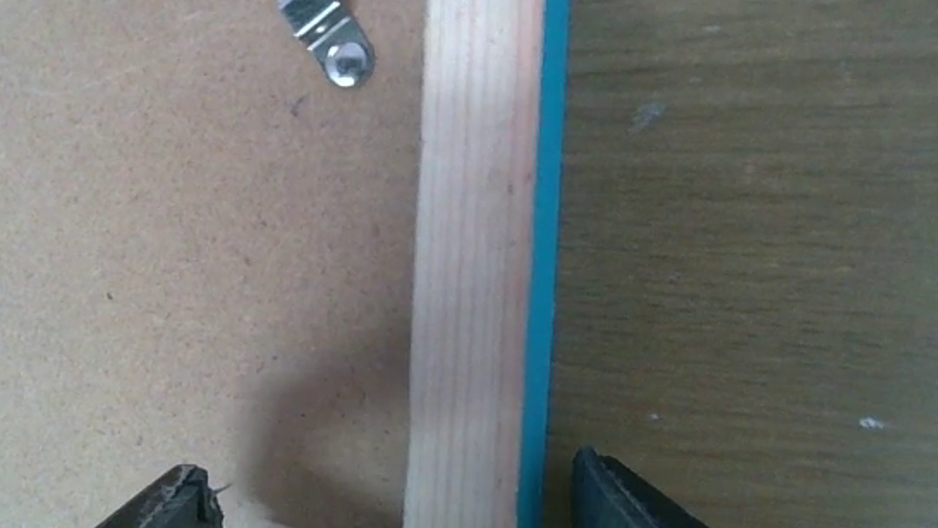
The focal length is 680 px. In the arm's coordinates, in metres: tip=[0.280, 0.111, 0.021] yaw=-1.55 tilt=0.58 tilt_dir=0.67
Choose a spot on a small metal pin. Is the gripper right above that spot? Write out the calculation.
Small metal pin: pixel (310, 6)
Where the gripper would land: (413, 482)
Offset right in the image ≈ -0.015 m
Offset up in the image ≈ 0.074 m
Image right, in the arm's axes = (cos(yaw), sin(yaw)) = (cos(-1.55), sin(-1.55)) = (0.021, -1.000)
Image up, in the arm's axes = (-sin(yaw), cos(yaw)) = (1.000, 0.021)
Move = offset right · image right + offset up · image up = -0.015 · (0.021, -1.000) + 0.074 · (1.000, 0.021) = (0.074, 0.017) m
New position = tip + move = (0.280, 0.111) + (0.074, 0.017) = (0.354, 0.128) m
Distance to move = √(0.074² + 0.017²) = 0.076 m
Lined up (within 0.02 m)? 0.076 ≥ 0.02, so no
